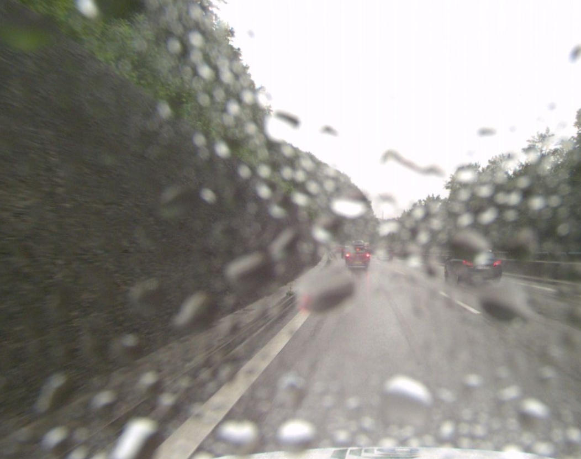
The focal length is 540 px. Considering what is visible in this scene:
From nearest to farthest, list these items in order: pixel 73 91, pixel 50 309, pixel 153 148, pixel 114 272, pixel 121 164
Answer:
pixel 50 309 → pixel 114 272 → pixel 73 91 → pixel 121 164 → pixel 153 148

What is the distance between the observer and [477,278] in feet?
63.8

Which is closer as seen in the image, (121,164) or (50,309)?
(50,309)

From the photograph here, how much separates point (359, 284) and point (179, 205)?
87.9 feet

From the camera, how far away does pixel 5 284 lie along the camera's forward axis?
5.15 m

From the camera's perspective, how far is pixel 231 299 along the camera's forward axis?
1178 centimetres

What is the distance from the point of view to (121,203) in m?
7.98

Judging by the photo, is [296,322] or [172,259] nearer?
[172,259]

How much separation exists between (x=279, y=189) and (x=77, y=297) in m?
23.8

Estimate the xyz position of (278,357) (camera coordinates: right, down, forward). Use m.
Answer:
(-0.11, 1.76, 7.49)

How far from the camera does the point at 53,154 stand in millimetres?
6556

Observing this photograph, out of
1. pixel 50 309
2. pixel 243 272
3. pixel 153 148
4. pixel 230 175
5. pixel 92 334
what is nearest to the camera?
pixel 50 309

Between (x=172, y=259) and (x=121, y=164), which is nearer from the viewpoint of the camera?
(x=121, y=164)

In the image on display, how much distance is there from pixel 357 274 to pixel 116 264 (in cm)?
2976

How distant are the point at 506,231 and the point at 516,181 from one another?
6.45 meters

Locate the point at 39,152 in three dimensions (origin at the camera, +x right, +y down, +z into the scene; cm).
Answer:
(-268, -82, 636)

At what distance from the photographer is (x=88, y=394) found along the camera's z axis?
5.61 meters

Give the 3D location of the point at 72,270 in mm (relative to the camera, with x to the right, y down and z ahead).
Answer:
(-2302, 446, 6205)

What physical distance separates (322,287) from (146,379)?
1473 centimetres

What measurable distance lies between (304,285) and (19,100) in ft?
47.7

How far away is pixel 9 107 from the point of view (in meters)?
6.08

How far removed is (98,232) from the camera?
7034mm

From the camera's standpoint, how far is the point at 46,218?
5.99 meters
